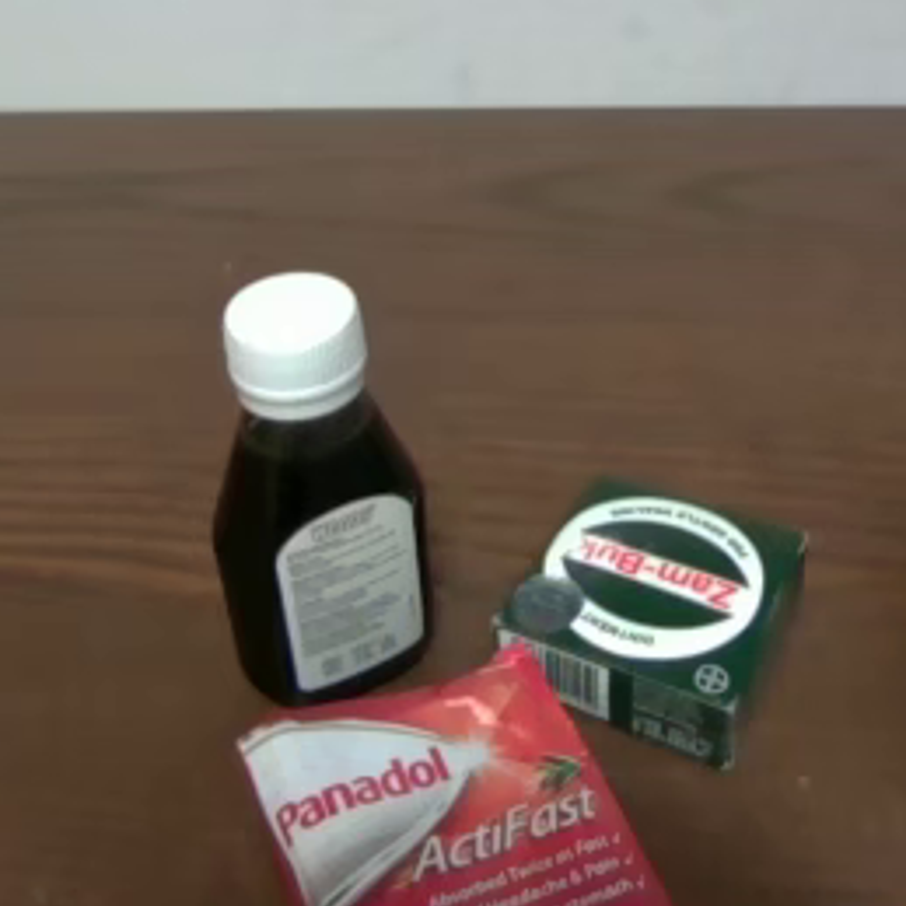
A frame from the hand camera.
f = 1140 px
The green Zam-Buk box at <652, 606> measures 6.0 centimeters across.
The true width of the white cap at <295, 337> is 2.9 centimeters.
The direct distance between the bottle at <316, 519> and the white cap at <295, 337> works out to 4.4 centimeters.
